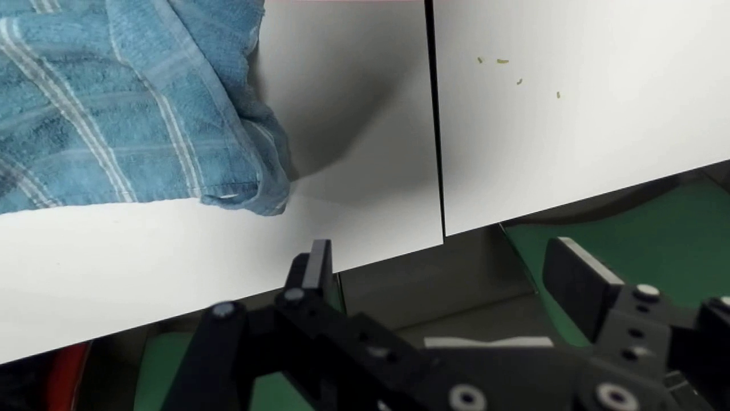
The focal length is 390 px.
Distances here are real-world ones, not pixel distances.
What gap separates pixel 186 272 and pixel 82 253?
0.309 feet

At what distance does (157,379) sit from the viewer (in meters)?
0.833

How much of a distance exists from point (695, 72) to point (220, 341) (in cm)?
44.8

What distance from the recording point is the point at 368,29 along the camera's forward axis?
10.67 inches

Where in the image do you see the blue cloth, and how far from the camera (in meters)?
[131,109], 0.275 meters

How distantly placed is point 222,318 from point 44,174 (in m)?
0.281

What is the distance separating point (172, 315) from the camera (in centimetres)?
46.5

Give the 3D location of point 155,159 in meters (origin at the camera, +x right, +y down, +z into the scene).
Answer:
(-0.161, -0.036, 0.309)

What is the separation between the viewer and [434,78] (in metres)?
0.311

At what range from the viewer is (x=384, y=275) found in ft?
3.470

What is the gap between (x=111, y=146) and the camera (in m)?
0.294

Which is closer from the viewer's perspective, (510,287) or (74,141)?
(74,141)

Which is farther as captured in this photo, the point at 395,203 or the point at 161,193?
the point at 395,203

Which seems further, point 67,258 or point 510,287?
point 510,287

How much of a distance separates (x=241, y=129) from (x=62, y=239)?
0.256 m

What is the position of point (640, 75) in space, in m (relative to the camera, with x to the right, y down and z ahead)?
(0.246, -0.113, 0.342)

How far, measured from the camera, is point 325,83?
0.959 feet

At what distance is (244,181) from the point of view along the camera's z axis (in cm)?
34.0
